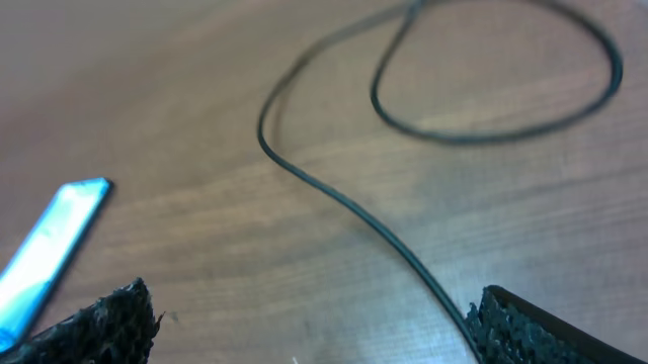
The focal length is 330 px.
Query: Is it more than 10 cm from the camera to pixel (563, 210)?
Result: Yes
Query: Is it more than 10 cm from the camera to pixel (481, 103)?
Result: Yes
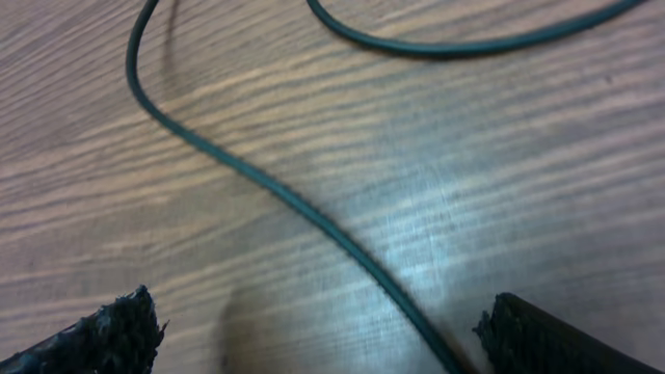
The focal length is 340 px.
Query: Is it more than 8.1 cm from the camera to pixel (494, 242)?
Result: Yes
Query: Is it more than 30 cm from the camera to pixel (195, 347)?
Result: No
